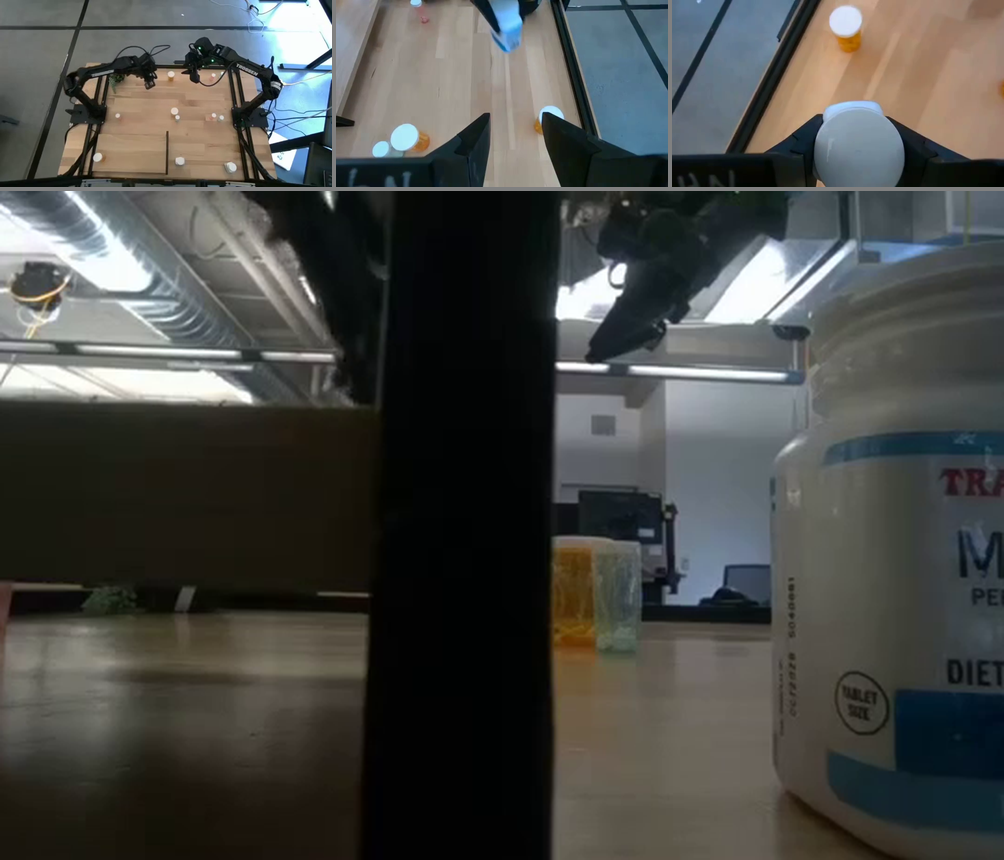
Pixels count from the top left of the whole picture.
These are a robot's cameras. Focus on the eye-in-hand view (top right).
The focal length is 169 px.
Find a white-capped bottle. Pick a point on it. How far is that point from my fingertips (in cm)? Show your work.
Where the fingertips would meet: pixel (854, 124), depth ≈ 11.0 cm
White-capped bottle: pixel (858, 145), depth ≈ 7.3 cm
Ahead = object depth - fingertip depth = 7.3 - 11.0 = -3.7 cm
Right of the fingertips ≈ -0.2 cm
Down from the fingertips ≈ 0.3 cm
Total distance = √(ahead² + right² + down²) = √((-3.7)² + (-0.2)² + 0.3²) = 3.7 cm
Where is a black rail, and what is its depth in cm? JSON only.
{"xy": [773, 78], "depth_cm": 29.3}
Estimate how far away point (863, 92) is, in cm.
27.8
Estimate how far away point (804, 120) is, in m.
0.29
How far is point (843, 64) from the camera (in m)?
0.29
